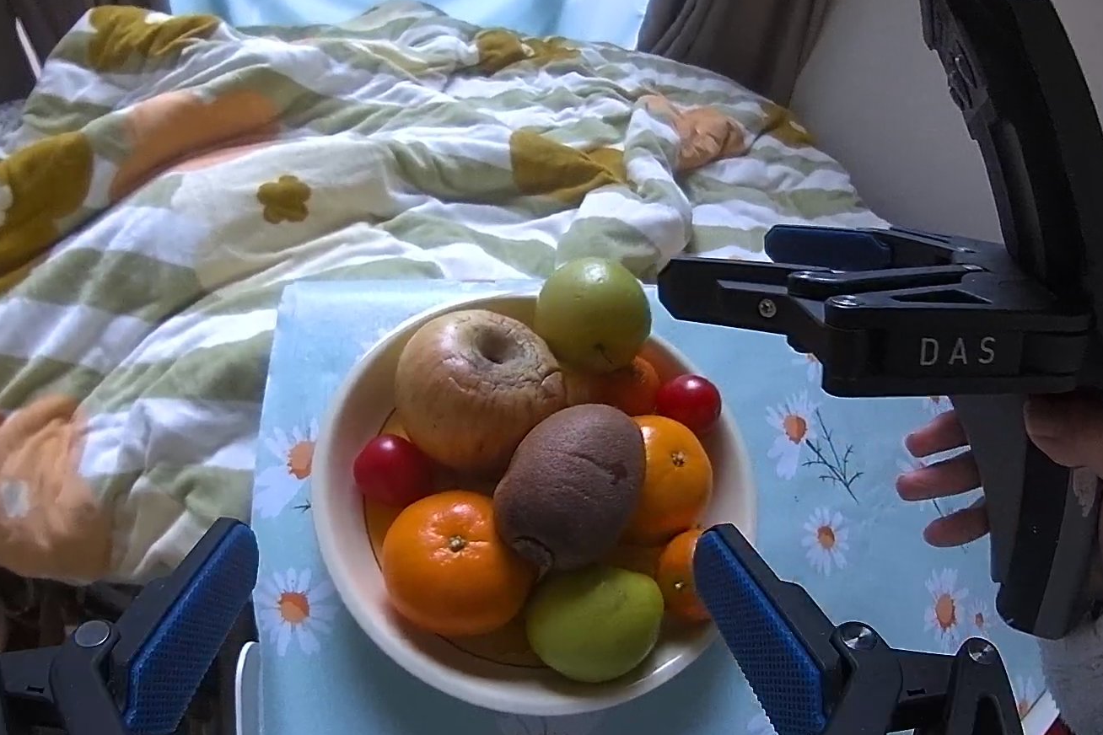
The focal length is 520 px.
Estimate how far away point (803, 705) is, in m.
0.059
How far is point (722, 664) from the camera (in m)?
0.199
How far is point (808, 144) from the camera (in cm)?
88.4
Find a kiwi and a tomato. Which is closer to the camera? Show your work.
Kiwi: pixel (567, 493), depth ≈ 16.3 cm
Tomato: pixel (395, 474), depth ≈ 20.9 cm
Compare the depths: 16.3 < 20.9
Closer: kiwi
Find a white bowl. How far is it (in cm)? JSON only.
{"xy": [492, 672], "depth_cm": 18.0}
